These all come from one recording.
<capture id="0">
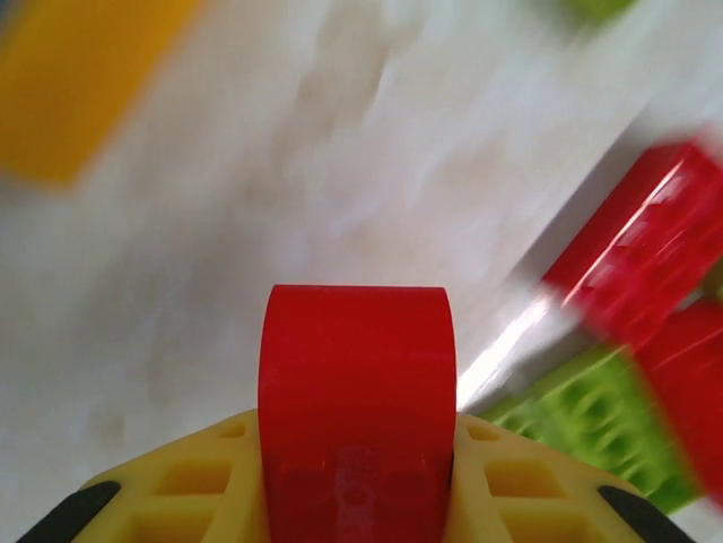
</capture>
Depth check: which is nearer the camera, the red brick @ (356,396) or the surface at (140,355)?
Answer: The red brick @ (356,396)
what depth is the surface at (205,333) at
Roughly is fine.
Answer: About 149 mm
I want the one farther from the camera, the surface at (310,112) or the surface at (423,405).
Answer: The surface at (310,112)
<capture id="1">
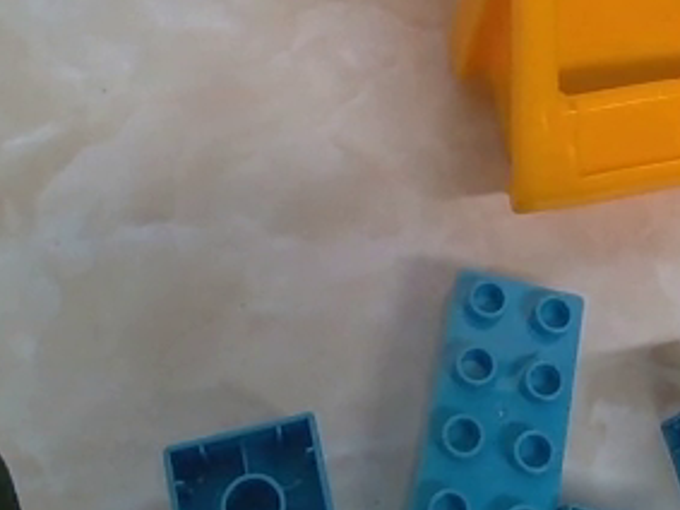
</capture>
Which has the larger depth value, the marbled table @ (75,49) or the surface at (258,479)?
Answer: The marbled table @ (75,49)
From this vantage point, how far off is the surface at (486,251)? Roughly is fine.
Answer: About 250 mm
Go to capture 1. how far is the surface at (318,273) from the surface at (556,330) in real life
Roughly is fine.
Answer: About 63 mm
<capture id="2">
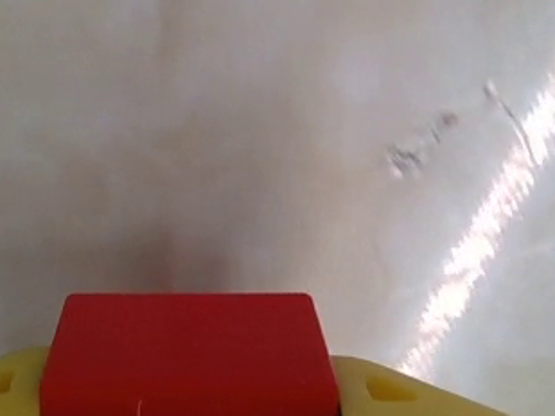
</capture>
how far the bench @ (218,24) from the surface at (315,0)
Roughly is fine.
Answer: About 16 mm
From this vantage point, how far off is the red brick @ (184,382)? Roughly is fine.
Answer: About 73 mm
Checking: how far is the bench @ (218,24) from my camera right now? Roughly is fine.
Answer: About 111 mm
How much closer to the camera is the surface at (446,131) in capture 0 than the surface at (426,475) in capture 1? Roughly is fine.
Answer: 66 mm
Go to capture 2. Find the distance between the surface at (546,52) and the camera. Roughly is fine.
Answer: About 117 mm
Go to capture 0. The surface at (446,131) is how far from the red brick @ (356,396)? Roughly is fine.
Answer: About 105 mm
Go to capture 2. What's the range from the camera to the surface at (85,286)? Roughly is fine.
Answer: About 122 mm
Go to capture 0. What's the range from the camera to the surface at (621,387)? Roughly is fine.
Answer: About 146 mm
